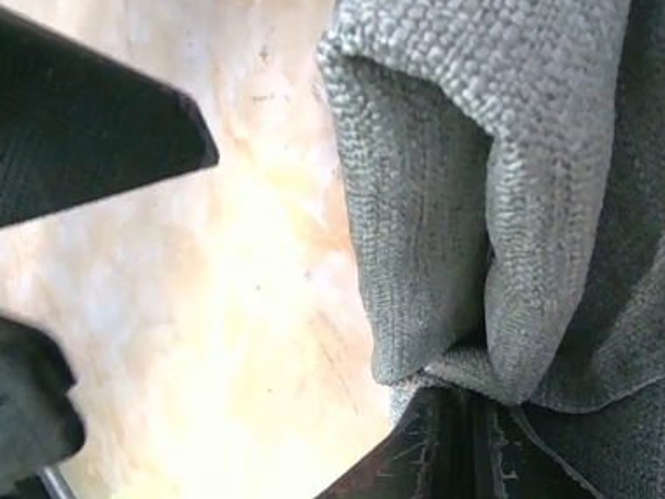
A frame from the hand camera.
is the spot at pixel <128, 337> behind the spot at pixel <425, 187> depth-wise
yes
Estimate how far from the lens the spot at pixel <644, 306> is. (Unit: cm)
10.9 cm
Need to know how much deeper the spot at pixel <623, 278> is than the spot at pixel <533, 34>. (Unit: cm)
2.8 cm
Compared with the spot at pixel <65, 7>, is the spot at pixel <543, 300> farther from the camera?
no
